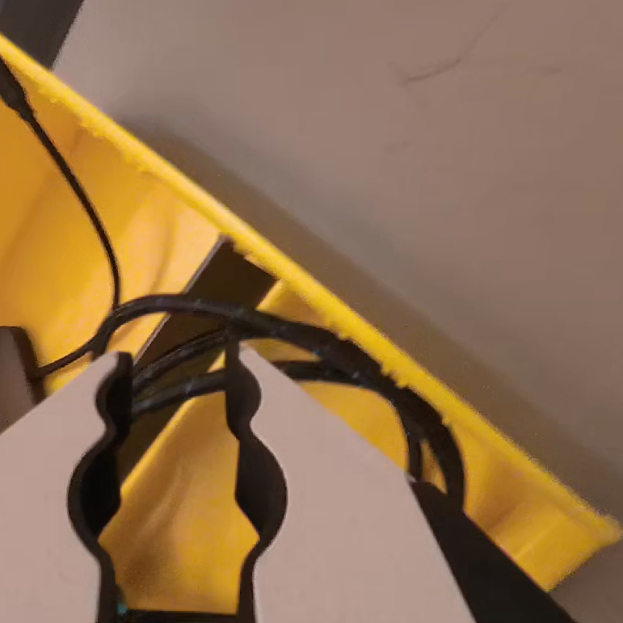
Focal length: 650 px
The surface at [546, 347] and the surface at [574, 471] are 1.9 inches apart.
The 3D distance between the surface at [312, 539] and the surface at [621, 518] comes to 8.5 inches.
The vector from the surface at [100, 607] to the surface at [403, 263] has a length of 9.1 inches.
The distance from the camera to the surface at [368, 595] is 2.9 inches.
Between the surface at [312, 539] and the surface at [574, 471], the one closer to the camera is the surface at [312, 539].
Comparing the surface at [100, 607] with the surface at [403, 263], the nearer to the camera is the surface at [100, 607].
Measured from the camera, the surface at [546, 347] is 10.6 inches away.
